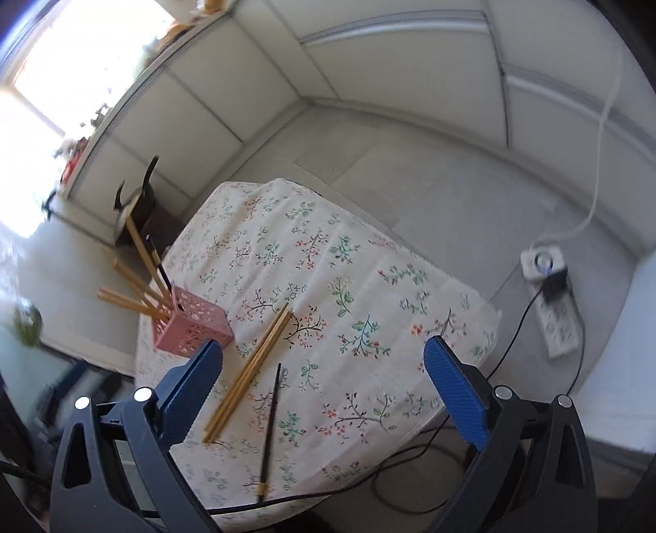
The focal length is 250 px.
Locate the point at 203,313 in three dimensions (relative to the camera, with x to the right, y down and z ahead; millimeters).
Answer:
(-170, 59, 326)

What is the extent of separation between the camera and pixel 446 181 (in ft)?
1.880

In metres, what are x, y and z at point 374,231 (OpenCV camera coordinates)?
(0.064, -0.050, 0.315)

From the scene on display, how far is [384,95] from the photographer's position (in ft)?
2.135

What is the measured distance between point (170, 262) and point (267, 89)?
1017 mm

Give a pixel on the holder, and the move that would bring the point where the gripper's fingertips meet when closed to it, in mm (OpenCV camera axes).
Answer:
[190,326], offset (-172, 34, 159)

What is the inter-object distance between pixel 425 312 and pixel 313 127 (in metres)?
1.106

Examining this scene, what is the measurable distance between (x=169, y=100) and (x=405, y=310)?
1.281m

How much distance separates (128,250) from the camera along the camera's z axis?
2.881ft

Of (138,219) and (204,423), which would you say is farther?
(138,219)

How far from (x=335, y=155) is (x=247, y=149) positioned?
23.97 inches

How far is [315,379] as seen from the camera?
250 mm

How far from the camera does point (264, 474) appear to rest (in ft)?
0.721

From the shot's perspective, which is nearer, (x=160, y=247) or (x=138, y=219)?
(x=138, y=219)

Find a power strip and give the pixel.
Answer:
(561,329)

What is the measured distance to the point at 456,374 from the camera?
0.078 meters

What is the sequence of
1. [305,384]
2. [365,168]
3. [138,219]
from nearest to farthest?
[305,384] → [365,168] → [138,219]

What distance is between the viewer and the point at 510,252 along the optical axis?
422 mm

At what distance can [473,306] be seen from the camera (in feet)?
0.693
